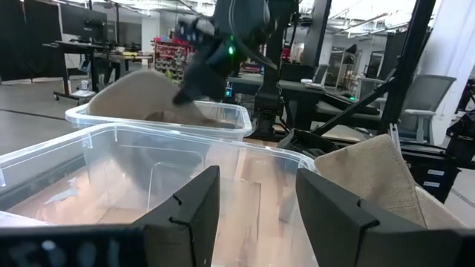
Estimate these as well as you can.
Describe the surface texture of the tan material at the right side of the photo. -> It looks like a coarse, woven fabric similar to burlap.
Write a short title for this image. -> Gripper view of clear plastic bins
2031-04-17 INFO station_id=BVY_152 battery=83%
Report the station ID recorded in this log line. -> BVY_152
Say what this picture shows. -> Two dark gripper fingers face clear plastic bins in a workshop-like room, with tan fabric, a blurry dark robot arm and office chairs beyond them.
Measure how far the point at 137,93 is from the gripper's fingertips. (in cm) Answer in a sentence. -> It measures 35.5 centimeters.
